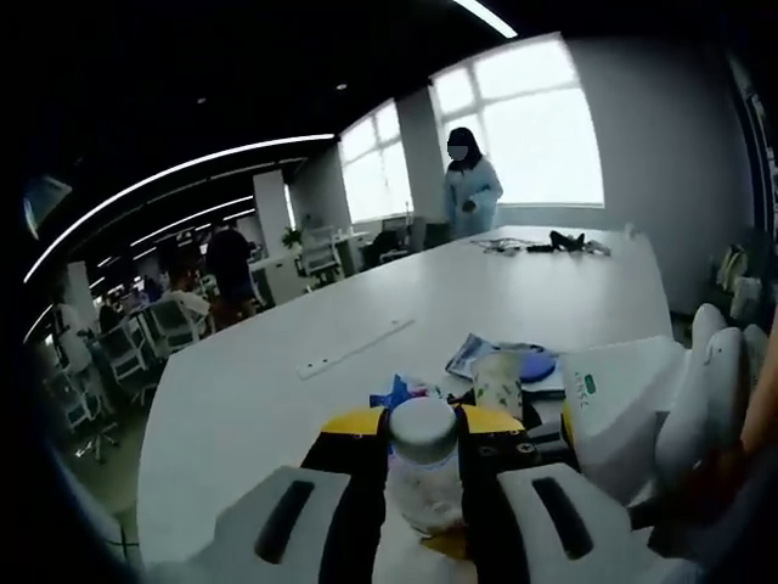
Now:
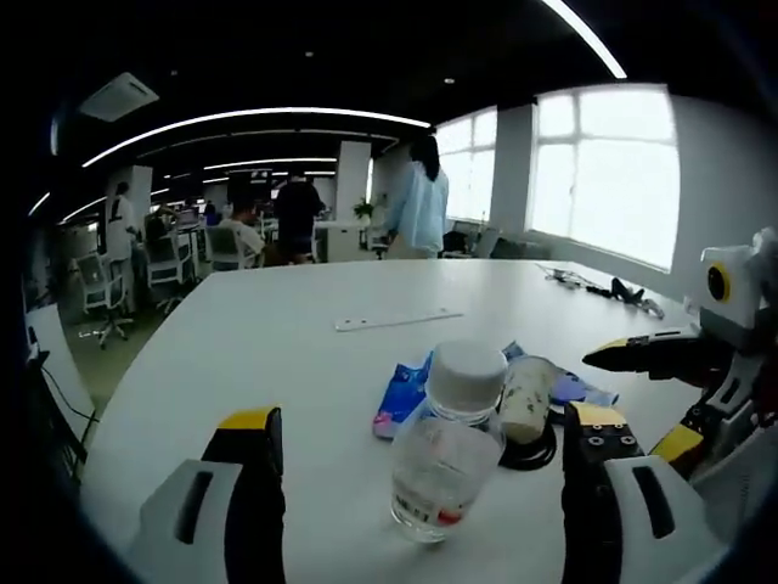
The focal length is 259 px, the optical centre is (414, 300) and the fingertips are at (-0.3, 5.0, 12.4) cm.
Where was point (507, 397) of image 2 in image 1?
[478, 396]
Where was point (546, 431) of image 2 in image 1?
[526, 414]
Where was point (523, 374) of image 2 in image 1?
[486, 371]
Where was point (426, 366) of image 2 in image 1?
[395, 391]
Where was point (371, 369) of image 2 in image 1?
[348, 407]
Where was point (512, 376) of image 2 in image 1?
[477, 375]
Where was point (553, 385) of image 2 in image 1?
[520, 367]
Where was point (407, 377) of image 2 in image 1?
[383, 405]
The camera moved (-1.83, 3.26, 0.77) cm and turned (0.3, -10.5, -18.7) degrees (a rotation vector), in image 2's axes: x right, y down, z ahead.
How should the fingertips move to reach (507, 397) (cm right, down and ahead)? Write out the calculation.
Same point in image 1: (478, 396)
Lens distortion: small
Without the rotation = (478, 396) rotated by (-0.3, 10.5, 18.7) degrees = (493, 427)
Disparity in y = 427 - 397 = 30 px
Pixels from centre = 427 - 300 = 127 px
Depth = (focal length * move down - pixels from centre * move ahead) / disparity = (259 * 3.26 - 127 * 0.77) / 30 = (844.34 - 97.79) / 30 = 746.55 / 30 = 24.9 cm
Right of the camera ≈ 9.8 cm
Down from the camera ≈ 10.3 cm
Offset = (right, down, depth) - fingertips = (9.8, 10.3, 24.9) - (-0.3, 5.0, 12.4) = (10.1, 5.3, 12.5) cm
Is that point where the fingertips would close? no
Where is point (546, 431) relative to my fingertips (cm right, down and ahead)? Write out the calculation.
Same point in image 1: (526, 414)
Lens distortion: too large to triangulate
Estimated depth ≈ 25.2 cm
Right of the camera ≈ 15.8 cm
Down from the camera ≈ 15.7 cm
Offset = (right, down, depth) - fingertips = (15.8, 15.7, 25.2) - (-0.3, 5.0, 12.4) = (16.1, 10.7, 12.8) cm
Is that point where the fingertips would close? no
